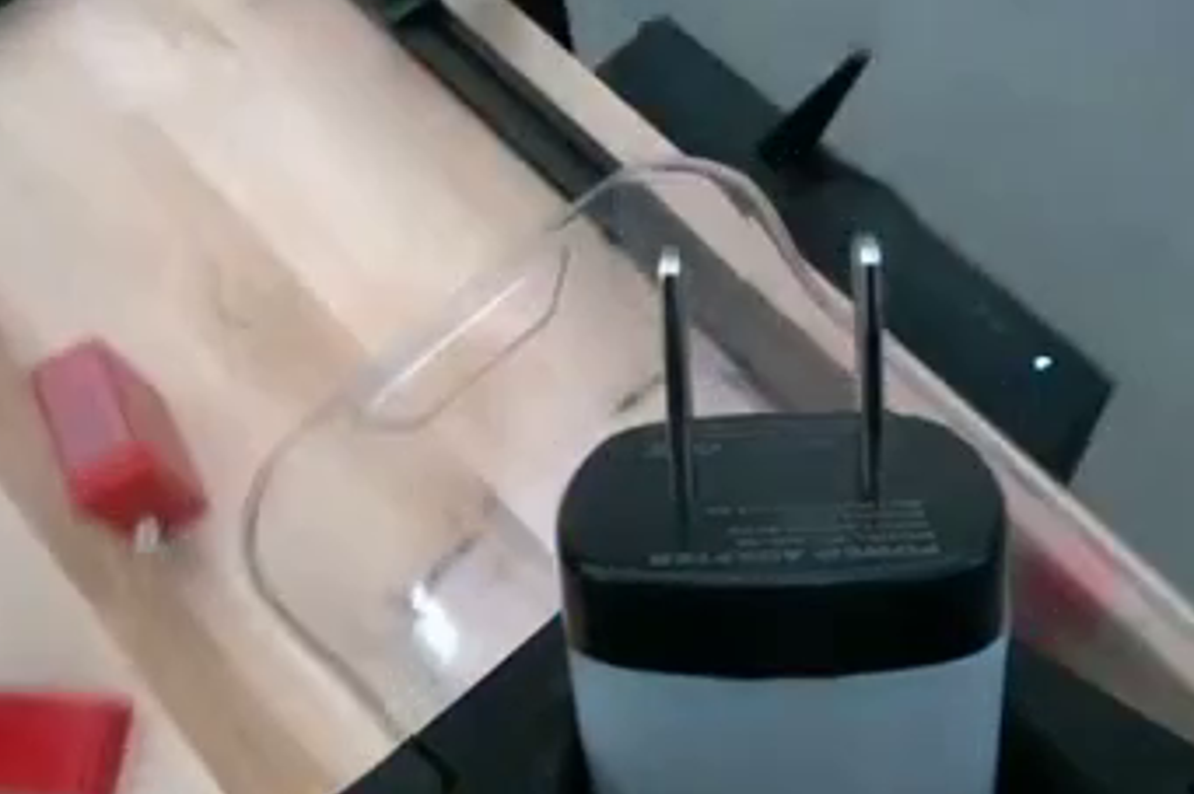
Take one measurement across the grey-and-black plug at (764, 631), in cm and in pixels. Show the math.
True size: about 2.9 cm
Opposite edges: (572, 645), (1001, 614)
Size in the image = sqrt((1001 - 572)^2 + (645 - 614)^2) = 430 px
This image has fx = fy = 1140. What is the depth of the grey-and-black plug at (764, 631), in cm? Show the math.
Distance = focal length * true size / size in the image = 1140 * 2.9 / 430 = 7.7 cm
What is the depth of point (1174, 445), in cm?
124.8
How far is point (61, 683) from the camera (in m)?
0.387
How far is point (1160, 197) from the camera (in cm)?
135.9
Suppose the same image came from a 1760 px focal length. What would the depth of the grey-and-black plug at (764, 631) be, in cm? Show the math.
Distance = focal length * true size / size in the image = 1760 * 2.9 / 430 = 11.9 cm
